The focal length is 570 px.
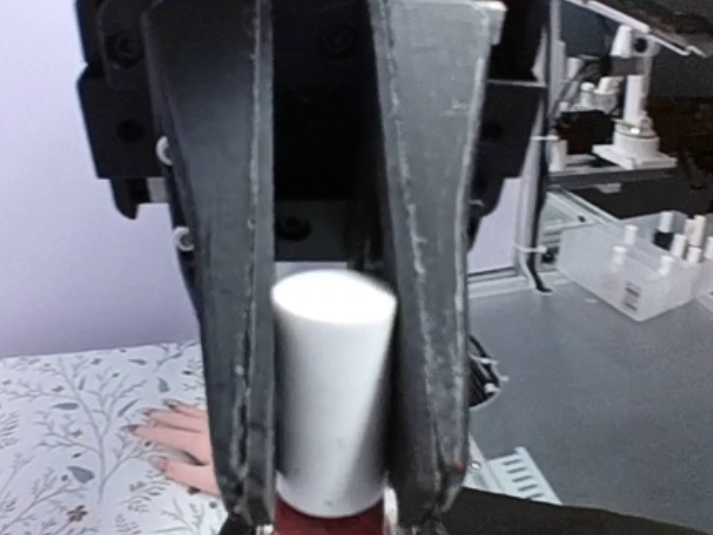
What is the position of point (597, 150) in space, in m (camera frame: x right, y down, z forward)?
(0.588, -0.278, 1.275)

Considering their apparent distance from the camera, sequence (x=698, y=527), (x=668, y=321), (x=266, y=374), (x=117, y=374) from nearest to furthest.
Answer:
(x=266, y=374)
(x=698, y=527)
(x=117, y=374)
(x=668, y=321)

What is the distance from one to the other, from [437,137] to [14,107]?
0.637m

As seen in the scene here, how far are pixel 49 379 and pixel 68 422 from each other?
9.0 cm

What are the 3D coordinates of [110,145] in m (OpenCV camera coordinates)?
(-0.055, -0.027, 0.118)

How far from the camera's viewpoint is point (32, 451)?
1.544ft

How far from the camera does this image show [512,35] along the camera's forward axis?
0.383 feet

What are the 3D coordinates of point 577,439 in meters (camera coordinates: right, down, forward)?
(0.206, 0.161, 0.487)

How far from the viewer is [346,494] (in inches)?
2.75

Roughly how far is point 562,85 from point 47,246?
676mm

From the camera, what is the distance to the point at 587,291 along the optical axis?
0.737 metres

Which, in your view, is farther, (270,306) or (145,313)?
(145,313)

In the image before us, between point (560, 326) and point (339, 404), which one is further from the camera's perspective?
point (560, 326)

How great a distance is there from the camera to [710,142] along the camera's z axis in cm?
313.8

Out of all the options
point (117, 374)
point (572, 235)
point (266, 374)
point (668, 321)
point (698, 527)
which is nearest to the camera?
point (266, 374)

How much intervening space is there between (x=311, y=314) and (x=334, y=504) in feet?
0.088

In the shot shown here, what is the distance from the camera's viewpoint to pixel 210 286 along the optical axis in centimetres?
6.7

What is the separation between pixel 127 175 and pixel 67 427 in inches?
19.03

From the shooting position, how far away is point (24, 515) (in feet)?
1.304

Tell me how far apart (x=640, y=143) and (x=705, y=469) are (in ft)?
3.167

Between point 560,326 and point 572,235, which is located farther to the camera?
point 572,235

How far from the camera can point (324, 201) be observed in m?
0.119

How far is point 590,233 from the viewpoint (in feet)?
2.424
